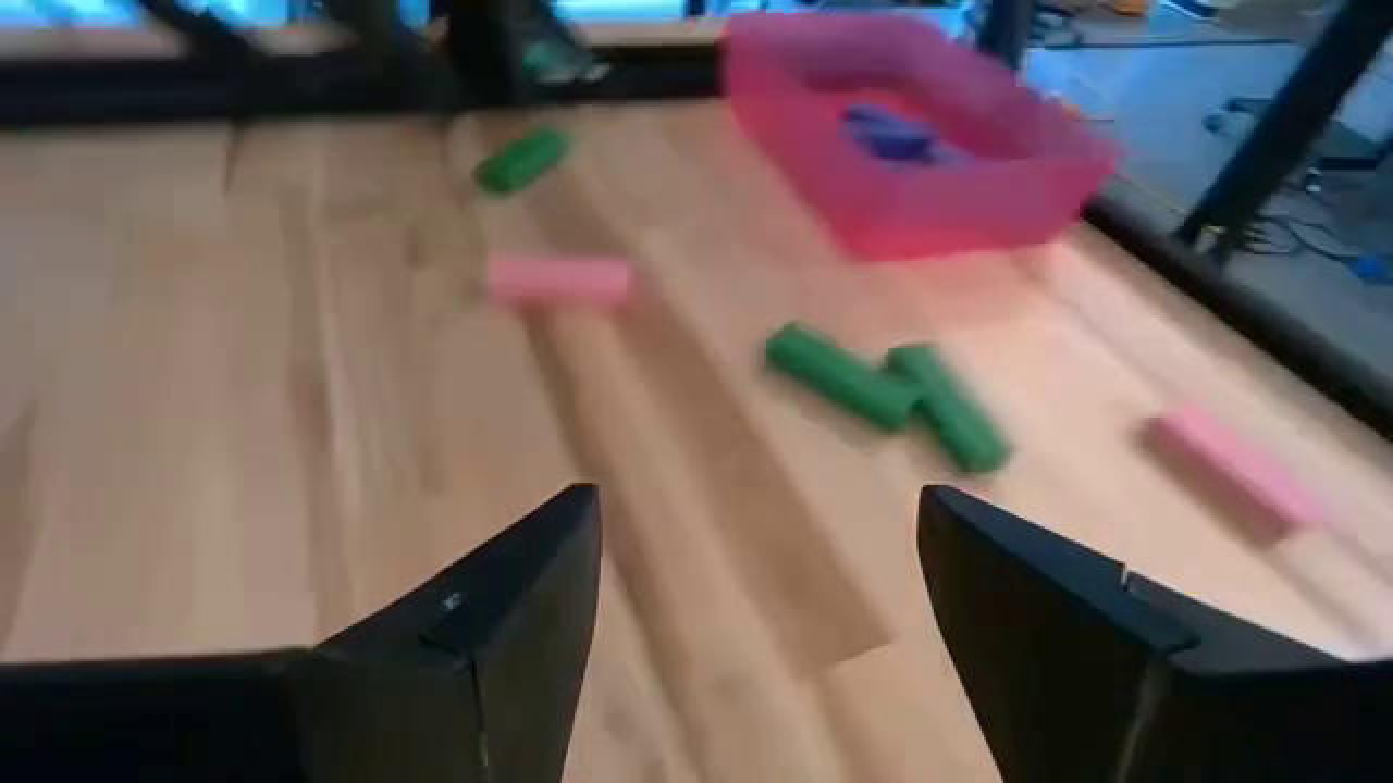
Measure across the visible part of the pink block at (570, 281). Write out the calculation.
True size ~ 7.3 cm
Opposite edges: (486, 281), (632, 281)
Apparent size = 632 - 486 = 146 px
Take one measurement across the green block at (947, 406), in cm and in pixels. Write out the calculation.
True size ~ 7.5 cm
Opposite edges: (903, 346), (994, 469)
Apparent size = sqrt((994 - 903)**2 + (469 - 346)**2) = 153 px
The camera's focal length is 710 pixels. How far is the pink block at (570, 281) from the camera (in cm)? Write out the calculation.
Distance = focal length * true size / apparent size = 710 * 7.3 / 146 = 35.5 cm
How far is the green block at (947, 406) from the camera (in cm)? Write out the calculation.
Distance = focal length * true size / apparent size = 710 * 7.5 / 153 = 34.8 cm
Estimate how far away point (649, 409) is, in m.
0.321
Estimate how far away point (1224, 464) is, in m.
0.327
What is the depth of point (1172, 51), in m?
3.744
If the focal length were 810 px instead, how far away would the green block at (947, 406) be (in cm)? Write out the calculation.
Distance = focal length * true size / apparent size = 810 * 7.5 / 153 = 39.7 cm
